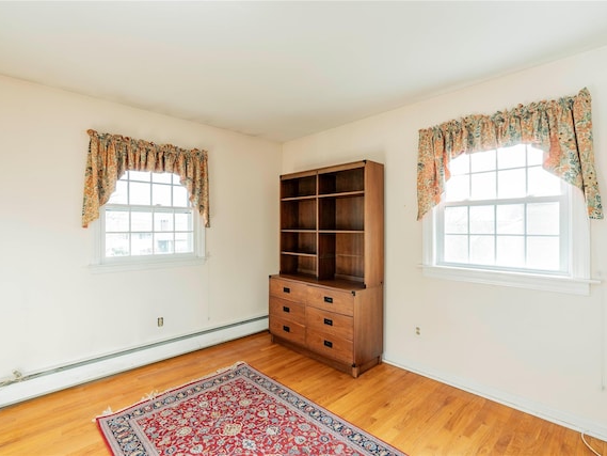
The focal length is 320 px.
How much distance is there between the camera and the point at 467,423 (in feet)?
7.61

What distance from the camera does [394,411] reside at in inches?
97.2

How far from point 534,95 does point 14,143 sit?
412 centimetres

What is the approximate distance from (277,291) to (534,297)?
2.51 metres

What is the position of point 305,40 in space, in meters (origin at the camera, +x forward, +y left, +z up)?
(2.08, -0.01, 1.22)

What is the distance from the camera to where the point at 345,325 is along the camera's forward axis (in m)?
3.07

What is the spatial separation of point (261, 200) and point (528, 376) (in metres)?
3.36

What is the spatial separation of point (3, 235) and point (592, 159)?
173 inches

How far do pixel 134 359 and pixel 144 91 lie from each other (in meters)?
2.57

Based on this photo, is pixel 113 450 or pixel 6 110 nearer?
pixel 113 450

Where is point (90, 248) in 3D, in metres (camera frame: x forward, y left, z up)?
(2.96, 1.98, -0.19)

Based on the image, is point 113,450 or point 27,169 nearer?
point 113,450

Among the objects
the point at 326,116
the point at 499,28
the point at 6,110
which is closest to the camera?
the point at 499,28

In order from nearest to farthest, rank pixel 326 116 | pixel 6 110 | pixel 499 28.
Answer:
pixel 499 28 < pixel 6 110 < pixel 326 116

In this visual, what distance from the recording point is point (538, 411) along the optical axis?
2.40 metres

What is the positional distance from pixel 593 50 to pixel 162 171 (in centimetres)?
370

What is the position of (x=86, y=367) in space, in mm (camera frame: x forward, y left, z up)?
(2901, 1969, -1271)

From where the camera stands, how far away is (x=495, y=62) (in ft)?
7.78

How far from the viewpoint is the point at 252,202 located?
4.28 meters

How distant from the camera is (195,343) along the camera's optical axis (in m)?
3.64

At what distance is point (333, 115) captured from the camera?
349cm

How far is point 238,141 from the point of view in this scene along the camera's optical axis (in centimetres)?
411
